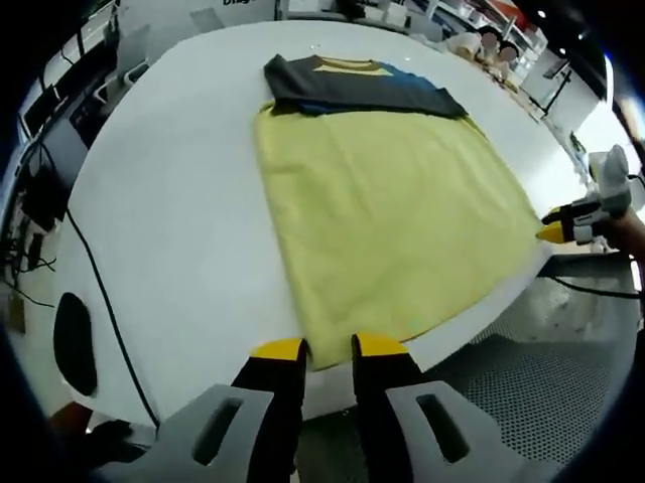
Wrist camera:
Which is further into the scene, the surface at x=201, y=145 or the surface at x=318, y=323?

the surface at x=201, y=145

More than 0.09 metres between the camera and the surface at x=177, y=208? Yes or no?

yes

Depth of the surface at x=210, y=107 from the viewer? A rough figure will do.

about 0.20 metres

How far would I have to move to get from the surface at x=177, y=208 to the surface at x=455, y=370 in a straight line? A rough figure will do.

about 0.26 metres

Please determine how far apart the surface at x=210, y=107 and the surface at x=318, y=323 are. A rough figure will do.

about 0.27 metres

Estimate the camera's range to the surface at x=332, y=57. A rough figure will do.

about 0.31 metres

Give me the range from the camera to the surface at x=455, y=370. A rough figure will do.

about 0.12 metres

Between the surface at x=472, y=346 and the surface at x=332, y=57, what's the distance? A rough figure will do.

about 0.49 metres

